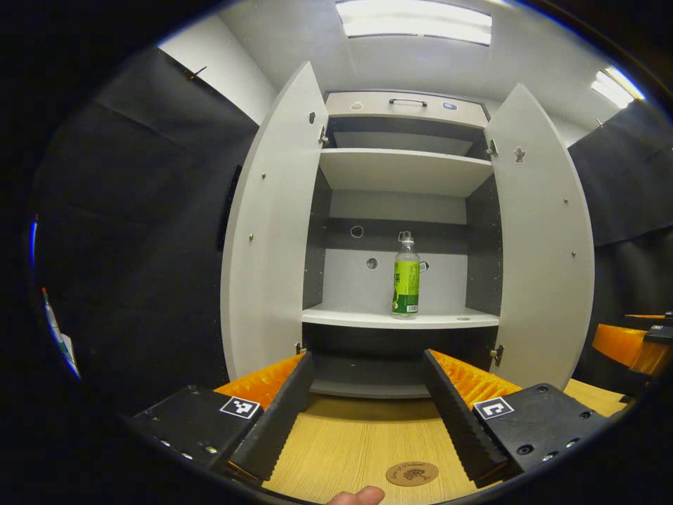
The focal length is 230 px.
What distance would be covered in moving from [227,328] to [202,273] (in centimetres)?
83.6

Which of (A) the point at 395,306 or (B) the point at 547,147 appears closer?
(B) the point at 547,147

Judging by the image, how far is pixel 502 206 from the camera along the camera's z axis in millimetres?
414

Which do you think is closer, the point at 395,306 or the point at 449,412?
the point at 449,412

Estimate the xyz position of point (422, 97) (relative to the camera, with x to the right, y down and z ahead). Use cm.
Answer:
(23.1, -54.7, 49.9)

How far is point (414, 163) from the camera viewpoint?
1.677ft

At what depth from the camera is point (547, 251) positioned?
0.845ft

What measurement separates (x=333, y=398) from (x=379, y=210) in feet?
2.266

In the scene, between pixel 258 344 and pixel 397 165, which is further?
pixel 397 165

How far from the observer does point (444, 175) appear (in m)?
0.547

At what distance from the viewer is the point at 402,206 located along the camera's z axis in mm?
700

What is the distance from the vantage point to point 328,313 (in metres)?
0.517

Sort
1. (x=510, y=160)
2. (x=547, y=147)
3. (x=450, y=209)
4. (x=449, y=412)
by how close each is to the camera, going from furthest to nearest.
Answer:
(x=450, y=209) → (x=510, y=160) → (x=547, y=147) → (x=449, y=412)

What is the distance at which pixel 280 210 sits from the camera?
0.320 meters

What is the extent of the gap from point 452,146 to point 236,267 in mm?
731

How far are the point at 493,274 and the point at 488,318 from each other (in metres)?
0.130

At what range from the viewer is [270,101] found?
5.770ft

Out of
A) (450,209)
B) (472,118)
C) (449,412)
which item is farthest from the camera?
(450,209)

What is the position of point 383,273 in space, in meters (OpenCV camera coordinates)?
(0.147, 0.074, 0.700)

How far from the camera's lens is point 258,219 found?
0.257 meters

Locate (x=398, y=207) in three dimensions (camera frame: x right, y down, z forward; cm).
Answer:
(19.6, -16.5, 70.2)

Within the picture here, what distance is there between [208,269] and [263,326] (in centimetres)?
80.5

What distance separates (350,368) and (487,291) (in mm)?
447
